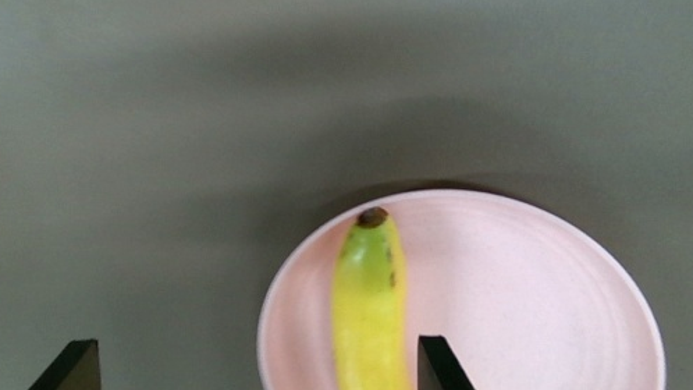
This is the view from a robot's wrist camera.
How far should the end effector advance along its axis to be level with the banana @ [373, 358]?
around 0.101 meters

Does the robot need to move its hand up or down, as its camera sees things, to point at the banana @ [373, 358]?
down

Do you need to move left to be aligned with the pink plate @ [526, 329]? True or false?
false

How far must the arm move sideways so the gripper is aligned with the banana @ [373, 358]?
right 0.052 meters

